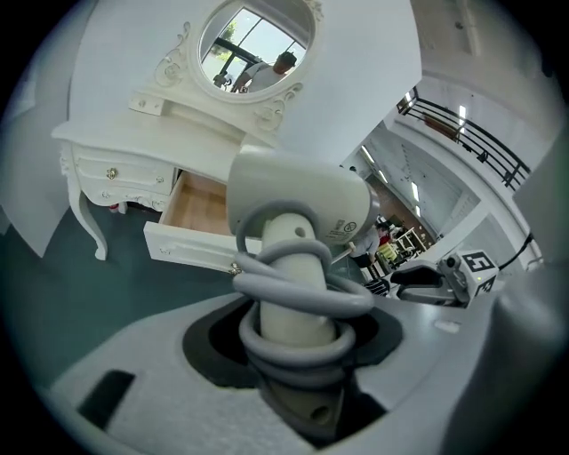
Q1. Depth reading at the spot at (363, 170)? Roughly is fine.
A1. ~4717 mm

Q2. please estimate depth for the spot at (207, 203)
Roughly is fine.
A2. ~429 mm

Q3. Does the spot at (399, 199) lie farther from the camera than the spot at (310, 212)? Yes or no?
A3. Yes

Q4. I'd like the distance from the camera to the spot at (278, 248). Roughly is fine.
A4. ~82 mm

Q5. Tell me: the spot at (323, 188) or the spot at (367, 263), which is nearer the camera?
A5. The spot at (323, 188)

Q6. what's the real distance the spot at (323, 188) to the spot at (399, 199)
Roughly is fine.
A6. ~6463 mm

Q7. Using depth, how far is the spot at (207, 203) from the spot at (310, 212)? Roughly is fine.
A7. ~448 mm

